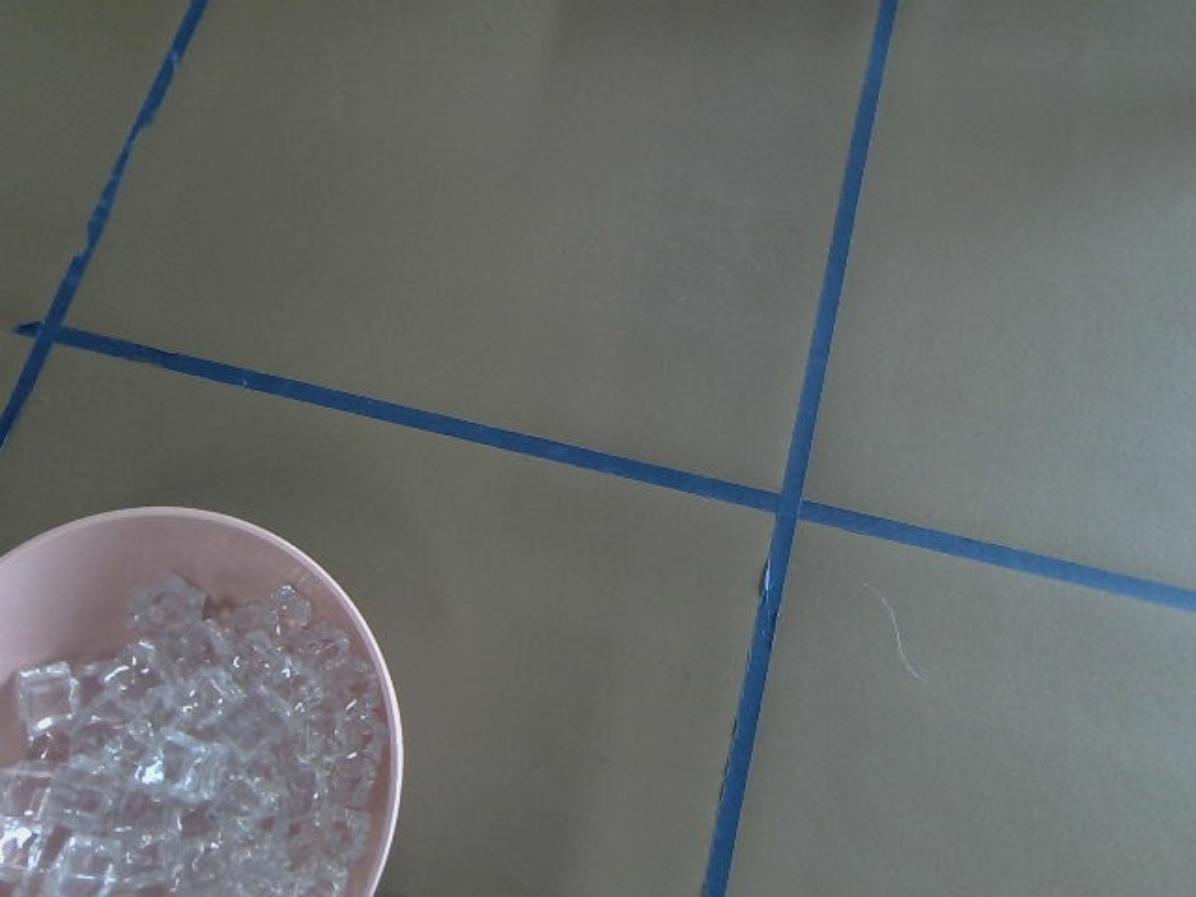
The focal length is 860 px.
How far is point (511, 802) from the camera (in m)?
0.398
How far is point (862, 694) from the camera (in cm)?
40.9
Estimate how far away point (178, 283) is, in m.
0.469
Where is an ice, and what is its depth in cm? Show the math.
Pixel: (47, 692)
Edges: (41, 667), (54, 726)
Size in pixels = √((54 − 41)² + (726 − 667)²) = 60 px
Actual size ≈ 2.5 cm
Distance = focal length × actual size / size in pixels = 860 × 2.5 / 60 = 35.8 cm
